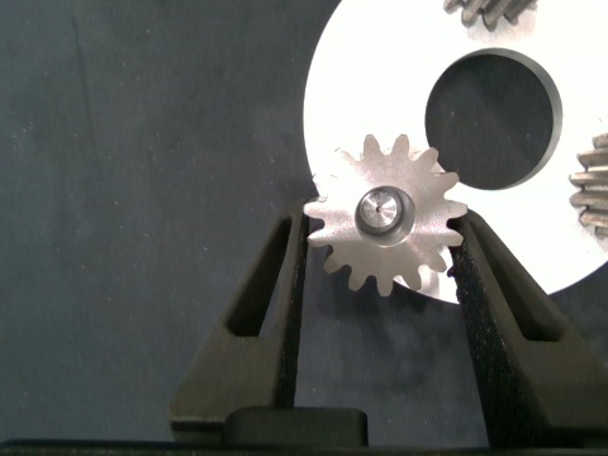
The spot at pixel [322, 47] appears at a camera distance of 5.7 in.
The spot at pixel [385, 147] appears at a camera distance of 5.8 in.
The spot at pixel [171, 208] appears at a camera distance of 6.4 in.
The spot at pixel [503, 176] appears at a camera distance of 5.9 in.
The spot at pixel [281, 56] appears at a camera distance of 6.0 in.
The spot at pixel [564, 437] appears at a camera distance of 2.4 in.
